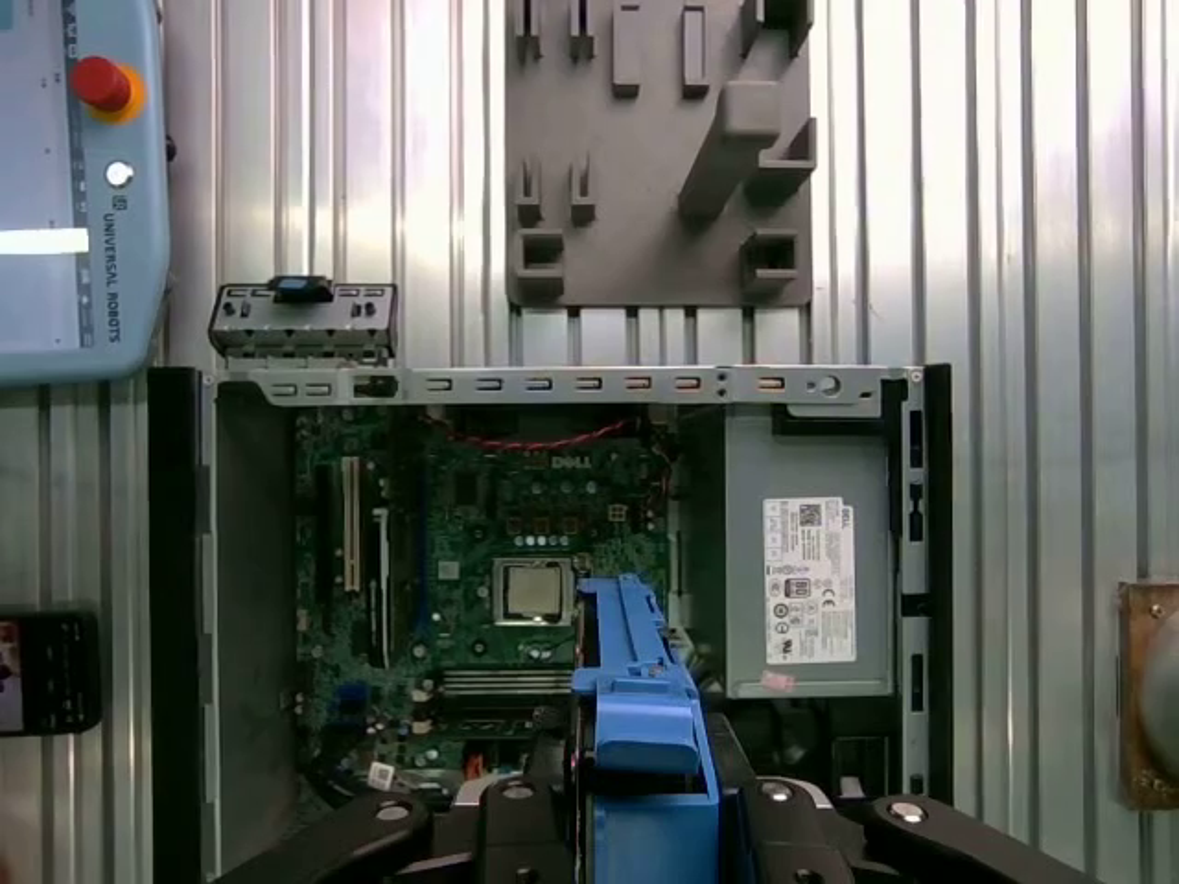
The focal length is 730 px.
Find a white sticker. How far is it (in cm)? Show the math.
Pixel: (807, 533)
Edge pixels: (808, 498), (810, 662)
Apparent size = sqrt((810 - 808)^2 + (662 - 498)^2) = 164 px
True size ≈ 7.7 cm
Distance from the camera = focal length * true size / apparent size = 730 * 7.7 / 164 = 34.3 cm
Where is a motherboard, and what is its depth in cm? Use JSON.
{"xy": [448, 538], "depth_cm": 47.3}
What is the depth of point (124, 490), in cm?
48.6
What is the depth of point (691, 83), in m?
0.477
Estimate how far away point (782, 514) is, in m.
0.339
